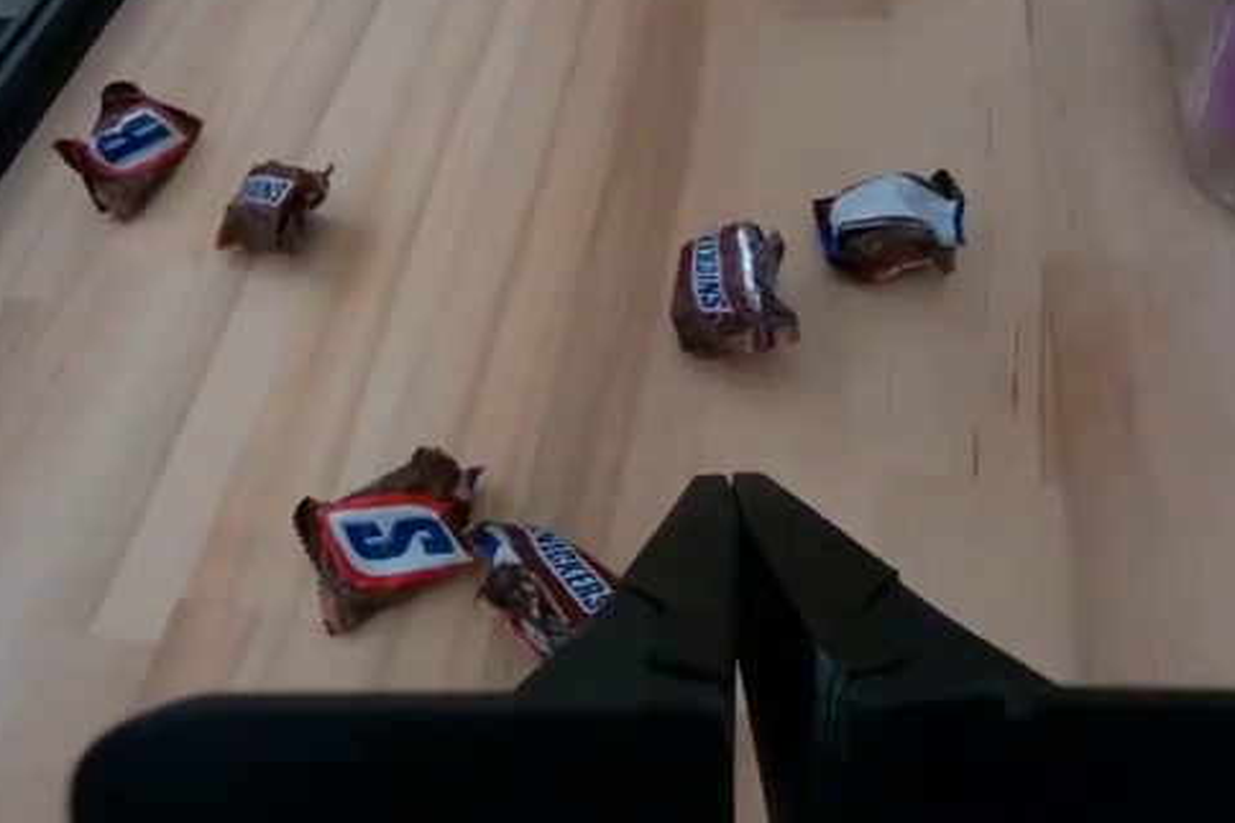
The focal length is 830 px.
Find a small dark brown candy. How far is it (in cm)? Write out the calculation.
Location: (730, 315)
Edges: (718, 231), (741, 355)
Size in the image = √((741 − 718)² + (355 − 231)²) = 126 px
True size ≈ 3.5 cm
Depth = focal length × true size / size in the image = 830 × 3.5 / 126 = 23.1 cm
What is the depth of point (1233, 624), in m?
0.188
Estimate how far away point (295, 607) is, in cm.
22.1
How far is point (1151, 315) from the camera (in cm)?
22.8
